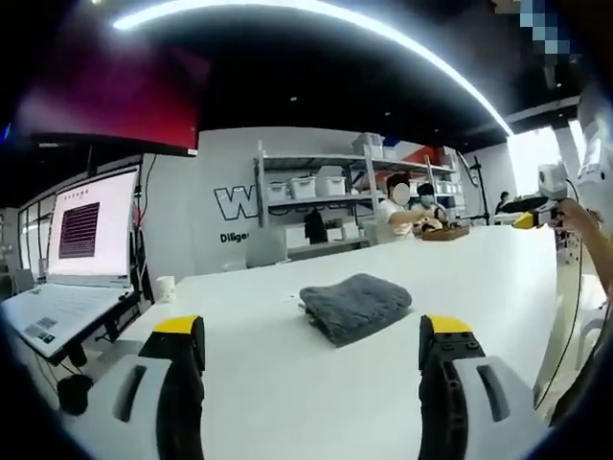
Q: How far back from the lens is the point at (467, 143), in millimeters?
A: 3937
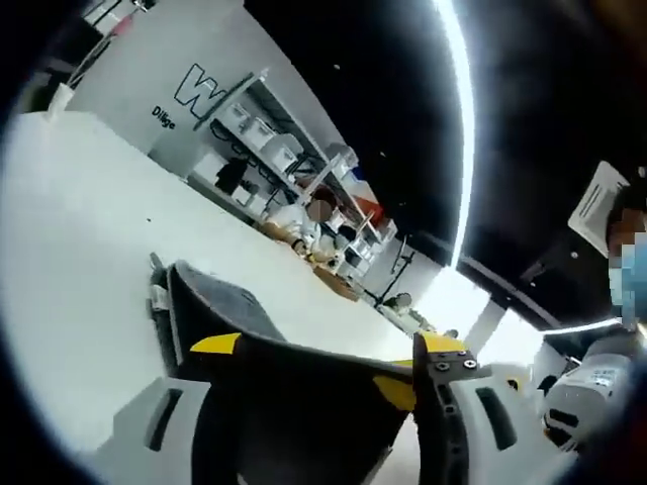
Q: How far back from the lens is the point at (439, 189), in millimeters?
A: 3304
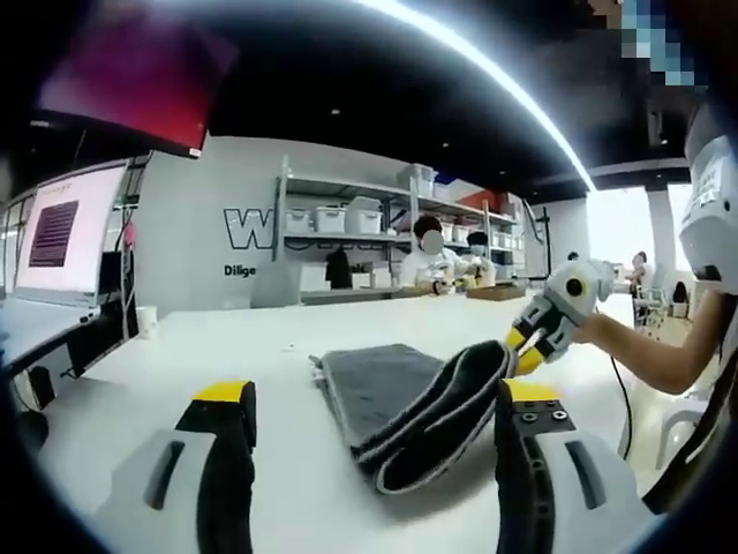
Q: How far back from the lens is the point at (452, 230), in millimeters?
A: 3045
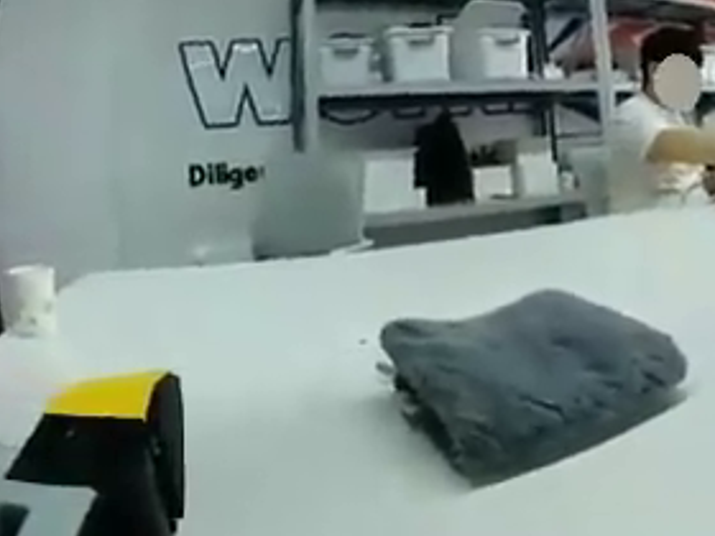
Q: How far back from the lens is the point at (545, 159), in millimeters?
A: 2714
